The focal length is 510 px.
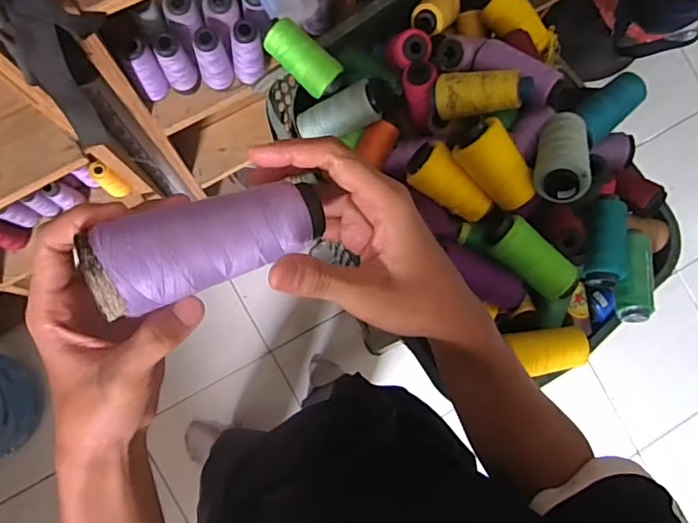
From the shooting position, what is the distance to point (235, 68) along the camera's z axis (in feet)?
2.598

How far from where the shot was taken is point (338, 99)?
65.0 cm

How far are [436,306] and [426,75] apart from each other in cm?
44.7

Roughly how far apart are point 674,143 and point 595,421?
99.3 cm

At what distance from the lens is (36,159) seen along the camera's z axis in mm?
773

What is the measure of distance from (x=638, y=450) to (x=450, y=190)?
1.337 metres

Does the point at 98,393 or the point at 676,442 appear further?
the point at 676,442

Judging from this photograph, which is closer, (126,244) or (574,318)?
(126,244)

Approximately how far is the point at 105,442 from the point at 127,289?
0.319 feet

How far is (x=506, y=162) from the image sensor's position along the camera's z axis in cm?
56.9

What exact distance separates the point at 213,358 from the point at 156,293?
1.173 m

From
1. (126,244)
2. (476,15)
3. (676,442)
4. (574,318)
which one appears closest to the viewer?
(126,244)

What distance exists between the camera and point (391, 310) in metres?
0.268

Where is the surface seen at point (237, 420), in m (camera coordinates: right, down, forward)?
(-0.297, 0.430, 1.367)

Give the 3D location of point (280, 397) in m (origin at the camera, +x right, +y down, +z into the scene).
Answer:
(-0.184, 0.371, 1.379)

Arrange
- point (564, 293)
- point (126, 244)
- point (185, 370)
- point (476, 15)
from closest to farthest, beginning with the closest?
point (126, 244) → point (564, 293) → point (476, 15) → point (185, 370)

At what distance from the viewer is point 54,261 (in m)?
0.258

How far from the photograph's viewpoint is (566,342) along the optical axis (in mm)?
606

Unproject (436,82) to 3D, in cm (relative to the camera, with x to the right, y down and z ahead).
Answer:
(10.8, -21.8, 63.6)

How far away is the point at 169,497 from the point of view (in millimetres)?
1331

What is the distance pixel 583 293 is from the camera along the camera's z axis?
0.655 metres

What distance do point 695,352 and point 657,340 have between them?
5.18 inches
